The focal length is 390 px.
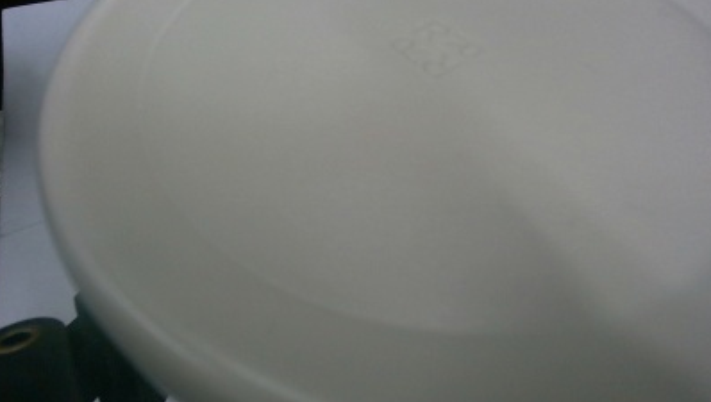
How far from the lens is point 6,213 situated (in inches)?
8.44

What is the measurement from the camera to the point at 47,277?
0.193 m

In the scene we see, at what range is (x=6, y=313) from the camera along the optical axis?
182mm

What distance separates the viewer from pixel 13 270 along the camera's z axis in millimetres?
194

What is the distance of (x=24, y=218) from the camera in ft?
0.698

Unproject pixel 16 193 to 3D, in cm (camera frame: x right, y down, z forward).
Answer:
(-19.4, -0.4, 22.2)

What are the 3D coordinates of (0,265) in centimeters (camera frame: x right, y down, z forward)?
(-17.9, 3.3, 19.6)

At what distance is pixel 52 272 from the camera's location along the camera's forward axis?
19.4cm

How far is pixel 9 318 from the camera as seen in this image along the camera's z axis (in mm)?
181

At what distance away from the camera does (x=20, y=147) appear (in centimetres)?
24.4

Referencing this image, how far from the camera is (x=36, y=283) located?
7.51 inches

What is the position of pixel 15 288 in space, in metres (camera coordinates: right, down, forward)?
(-0.166, 0.043, 0.189)
